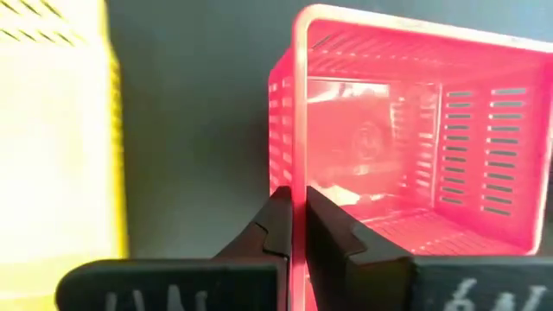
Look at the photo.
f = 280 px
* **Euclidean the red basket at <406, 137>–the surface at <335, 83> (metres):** 0.065
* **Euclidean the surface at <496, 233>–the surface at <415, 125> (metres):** 0.081
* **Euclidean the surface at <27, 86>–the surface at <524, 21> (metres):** 0.316
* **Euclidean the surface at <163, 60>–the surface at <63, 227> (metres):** 0.106
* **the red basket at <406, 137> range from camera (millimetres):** 193
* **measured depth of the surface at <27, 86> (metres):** 0.142
